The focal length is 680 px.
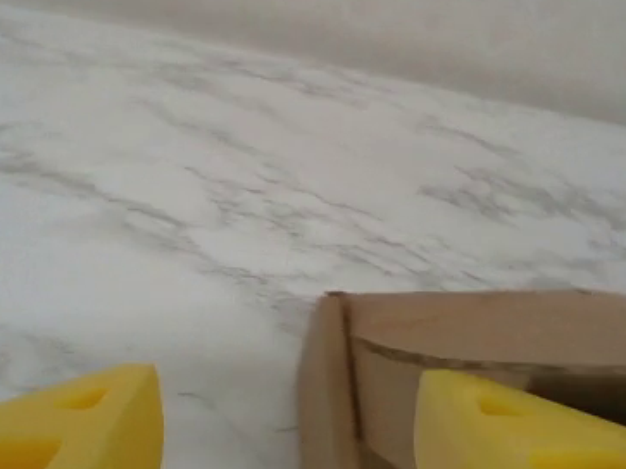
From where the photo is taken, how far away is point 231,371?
11.55 inches

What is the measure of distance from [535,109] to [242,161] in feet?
1.05

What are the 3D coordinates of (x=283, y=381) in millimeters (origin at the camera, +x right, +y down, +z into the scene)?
(-13, 63, 297)

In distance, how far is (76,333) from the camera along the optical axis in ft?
0.93

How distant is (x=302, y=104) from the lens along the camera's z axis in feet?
1.64

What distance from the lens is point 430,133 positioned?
1.710 feet

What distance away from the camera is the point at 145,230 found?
0.35m

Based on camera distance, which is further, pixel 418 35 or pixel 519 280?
pixel 418 35

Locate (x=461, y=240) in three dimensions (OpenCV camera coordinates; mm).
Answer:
(90, 3, 418)

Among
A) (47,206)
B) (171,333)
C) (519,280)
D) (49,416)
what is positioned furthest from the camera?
(519,280)

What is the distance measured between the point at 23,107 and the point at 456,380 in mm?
383

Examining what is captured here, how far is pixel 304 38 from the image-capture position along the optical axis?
0.58 m

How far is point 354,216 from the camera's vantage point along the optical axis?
40.7 centimetres

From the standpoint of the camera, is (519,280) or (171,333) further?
(519,280)

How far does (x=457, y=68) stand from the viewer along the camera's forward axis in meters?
0.61

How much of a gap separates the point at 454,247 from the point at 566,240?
91 mm

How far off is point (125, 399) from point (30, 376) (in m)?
0.21

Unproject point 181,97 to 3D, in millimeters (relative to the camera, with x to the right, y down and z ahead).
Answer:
(-92, -96, 463)

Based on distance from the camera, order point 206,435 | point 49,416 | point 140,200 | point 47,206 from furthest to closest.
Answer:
1. point 140,200
2. point 47,206
3. point 206,435
4. point 49,416

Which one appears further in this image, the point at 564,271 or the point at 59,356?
the point at 564,271

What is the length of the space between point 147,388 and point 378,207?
0.34 metres

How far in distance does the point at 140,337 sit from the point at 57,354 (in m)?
0.04

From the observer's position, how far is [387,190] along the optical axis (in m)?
0.44
